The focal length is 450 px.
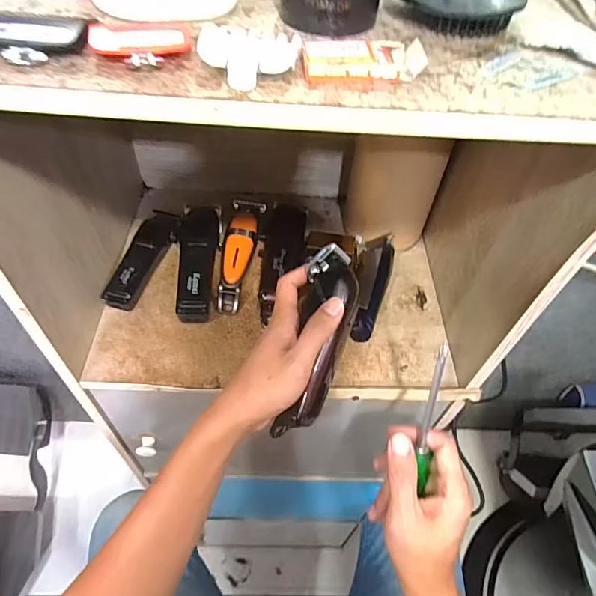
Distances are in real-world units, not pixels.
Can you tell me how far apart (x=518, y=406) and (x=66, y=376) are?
1.08m

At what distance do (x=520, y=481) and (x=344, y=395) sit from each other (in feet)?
3.20

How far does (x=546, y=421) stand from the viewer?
1064 millimetres

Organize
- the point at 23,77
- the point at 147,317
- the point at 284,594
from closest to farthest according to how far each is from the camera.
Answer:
the point at 23,77, the point at 147,317, the point at 284,594

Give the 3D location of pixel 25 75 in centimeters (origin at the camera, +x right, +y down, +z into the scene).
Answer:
(-12.8, -10.4, 21.0)

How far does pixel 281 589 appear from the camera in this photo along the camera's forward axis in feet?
3.53

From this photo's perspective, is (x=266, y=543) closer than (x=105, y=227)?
No

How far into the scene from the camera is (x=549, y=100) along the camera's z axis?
0.741ft

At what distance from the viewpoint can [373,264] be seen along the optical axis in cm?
50.0

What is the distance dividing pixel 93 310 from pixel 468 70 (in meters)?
0.39

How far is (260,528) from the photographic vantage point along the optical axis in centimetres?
112.4

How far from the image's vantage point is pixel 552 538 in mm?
1067

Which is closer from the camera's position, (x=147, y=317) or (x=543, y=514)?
(x=147, y=317)

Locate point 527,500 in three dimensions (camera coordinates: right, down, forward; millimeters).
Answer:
(581, 513, 1130)

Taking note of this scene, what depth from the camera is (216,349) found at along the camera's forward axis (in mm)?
468

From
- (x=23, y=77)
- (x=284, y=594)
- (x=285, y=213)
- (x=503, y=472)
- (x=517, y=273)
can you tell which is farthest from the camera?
(x=503, y=472)

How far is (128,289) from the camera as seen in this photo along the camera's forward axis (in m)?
0.47

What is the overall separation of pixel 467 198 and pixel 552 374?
805mm

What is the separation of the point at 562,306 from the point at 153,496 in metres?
0.79

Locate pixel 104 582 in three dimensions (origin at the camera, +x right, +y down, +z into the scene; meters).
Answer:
(-0.145, 0.213, 0.334)

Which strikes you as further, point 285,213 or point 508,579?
point 508,579

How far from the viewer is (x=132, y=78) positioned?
21.6 cm

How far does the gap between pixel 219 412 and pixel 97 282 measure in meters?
0.20
